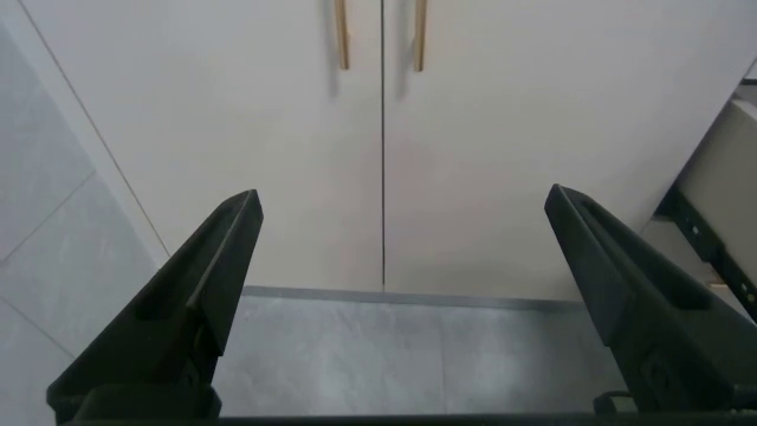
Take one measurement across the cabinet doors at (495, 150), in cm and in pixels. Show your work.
Actual size ≈ 38.0 cm
Edges: (386, 150), (693, 150)
Size in the image = 693 − 386 = 307 px
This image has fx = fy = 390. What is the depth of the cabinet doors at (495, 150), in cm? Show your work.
Distance = focal length × actual size / size in the image = 390 × 38.0 / 307 = 48.3 cm
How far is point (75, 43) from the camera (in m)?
0.401
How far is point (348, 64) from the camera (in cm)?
39.9
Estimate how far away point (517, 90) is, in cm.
42.5
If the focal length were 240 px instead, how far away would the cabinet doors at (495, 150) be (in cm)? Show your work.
Distance = focal length × actual size / size in the image = 240 × 38.0 / 307 = 29.7 cm
